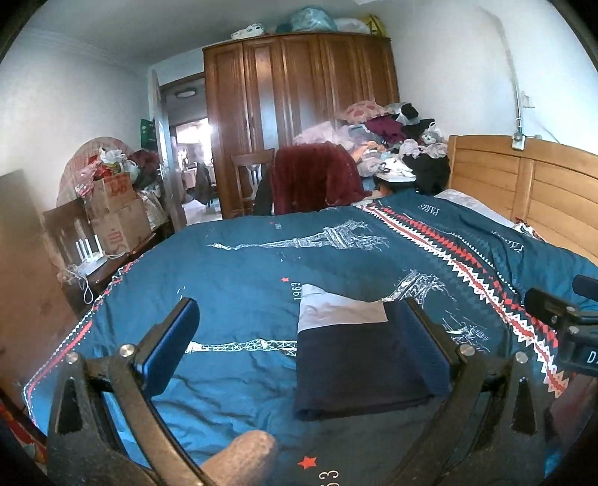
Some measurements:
Q1. Is the spot at (189, 273) more in the foreground than the spot at (202, 382)? (Y/N)
A1. N

Q2. Could you estimate how far the spot at (307, 187) is from the camera (metres)?
A2. The camera is separated from the spot at (307, 187) by 1.594 m.

Q3. How far away from the viewer does the bed @ (261, 269) sit (metres)?
A3. The distance from the camera to the bed @ (261, 269) comes out to 0.804 m.

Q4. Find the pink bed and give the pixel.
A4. No pink bed in view, so I can't say.

